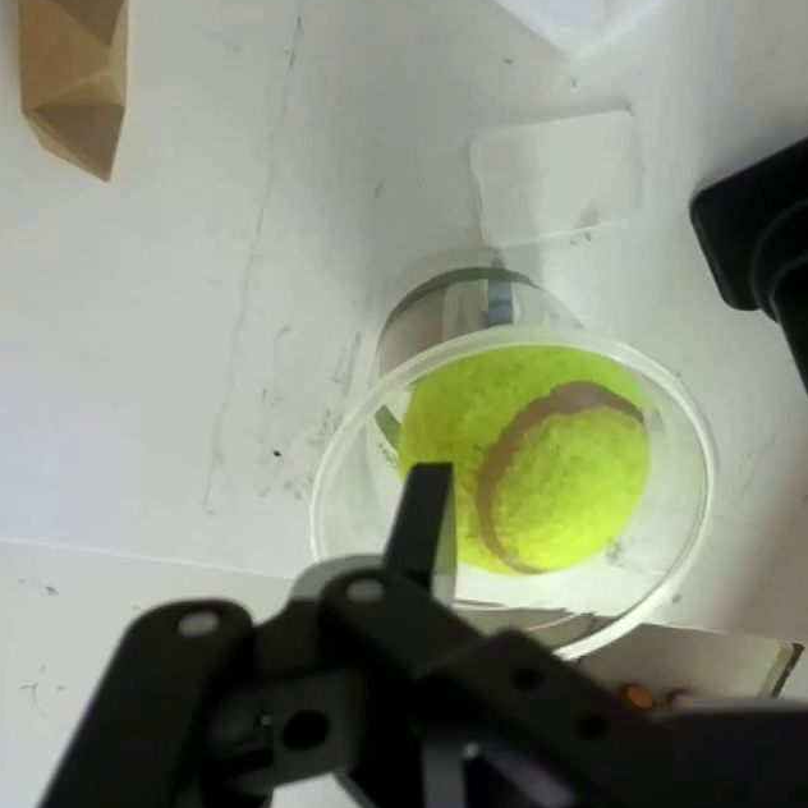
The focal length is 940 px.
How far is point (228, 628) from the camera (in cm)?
10.6
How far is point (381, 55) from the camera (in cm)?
26.7
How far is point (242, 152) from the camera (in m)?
0.272
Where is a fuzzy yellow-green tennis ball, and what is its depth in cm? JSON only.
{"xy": [526, 411], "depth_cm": 21.3}
